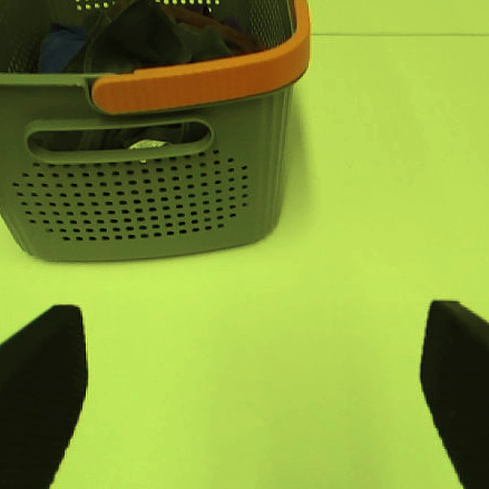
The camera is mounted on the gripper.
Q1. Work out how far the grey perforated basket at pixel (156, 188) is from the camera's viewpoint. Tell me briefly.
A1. About 40.4 centimetres from the camera.

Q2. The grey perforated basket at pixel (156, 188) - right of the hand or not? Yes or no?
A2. no

